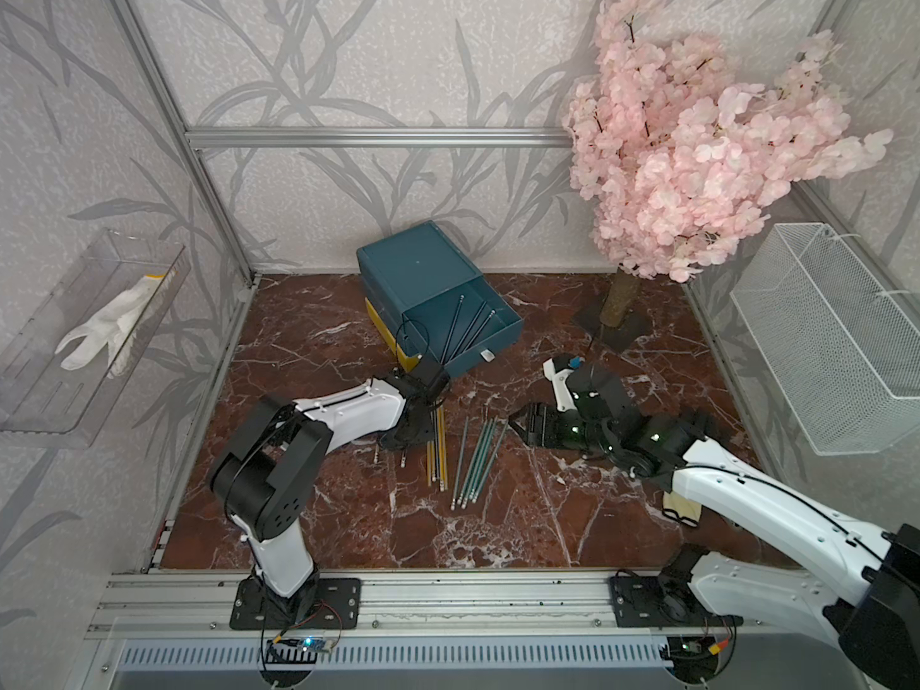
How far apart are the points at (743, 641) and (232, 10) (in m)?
1.321
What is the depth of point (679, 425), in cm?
56.9
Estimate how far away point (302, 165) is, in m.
1.031
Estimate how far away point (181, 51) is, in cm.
84.9
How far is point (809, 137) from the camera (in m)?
0.601
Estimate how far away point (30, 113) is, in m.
0.632
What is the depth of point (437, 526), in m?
0.832
